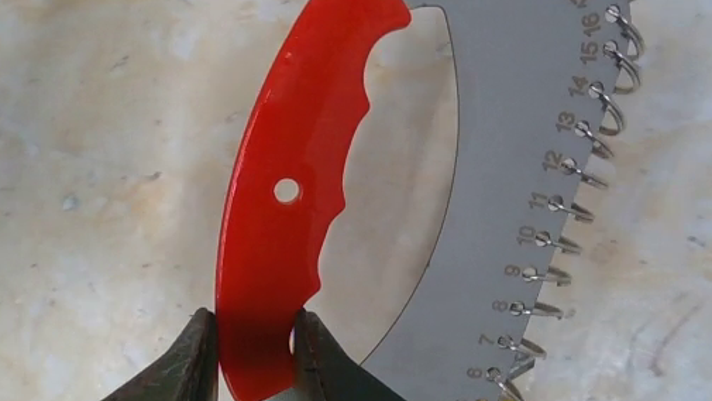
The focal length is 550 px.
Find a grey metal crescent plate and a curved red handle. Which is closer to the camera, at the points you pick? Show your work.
Grey metal crescent plate: at (529, 28), depth: about 15.9 cm
Curved red handle: at (310, 108), depth: about 13.2 cm
Compare the depths: 13.2 < 15.9
Closer to the camera: curved red handle
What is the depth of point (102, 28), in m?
0.244
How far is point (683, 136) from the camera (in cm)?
17.6
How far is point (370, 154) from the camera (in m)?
0.206
